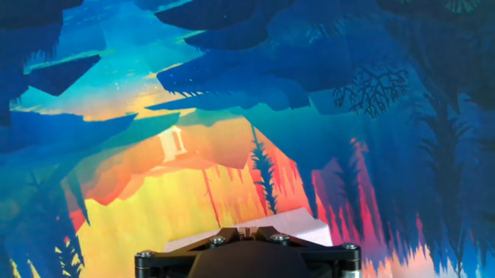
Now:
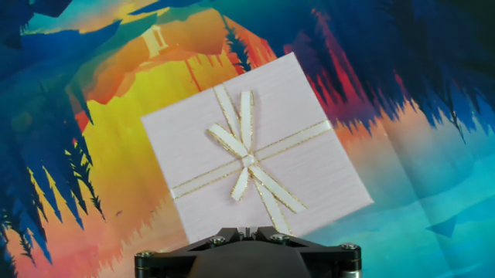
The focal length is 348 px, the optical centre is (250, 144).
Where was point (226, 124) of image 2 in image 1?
out of view
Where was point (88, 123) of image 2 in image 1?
[84, 223]
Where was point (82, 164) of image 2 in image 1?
[73, 263]
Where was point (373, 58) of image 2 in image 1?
[400, 199]
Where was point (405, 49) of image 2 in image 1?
[435, 195]
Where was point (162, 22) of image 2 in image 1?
[184, 124]
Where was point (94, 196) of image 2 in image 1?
out of view
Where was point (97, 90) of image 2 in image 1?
[98, 189]
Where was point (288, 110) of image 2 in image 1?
out of view
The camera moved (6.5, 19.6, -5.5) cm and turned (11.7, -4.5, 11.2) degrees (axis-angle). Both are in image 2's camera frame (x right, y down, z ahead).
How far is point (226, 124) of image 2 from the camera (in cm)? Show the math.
Match in image 1: out of view, so can't triangulate
Estimated depth ≈ 30.3 cm
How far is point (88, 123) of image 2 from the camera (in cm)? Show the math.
Match in image 1: (84, 223)
Lens distortion: small
With the camera's turn undone = (84, 223) rotated by (-11.7, 4.5, -11.2) degrees = (131, 329)
Shift in y = 329 − 123 = 206 px
Pixels from centre = 329 − 144 = 185 px
Depth = (focal length × move down − pixels from centre × move ahead) ÷ shift = (348 × 19.6 − 185 × (-5.5)) ÷ 206 = (6820.8 − (-1017.5)) ÷ 206 = 7838.3 ÷ 206 = 38.1 cm
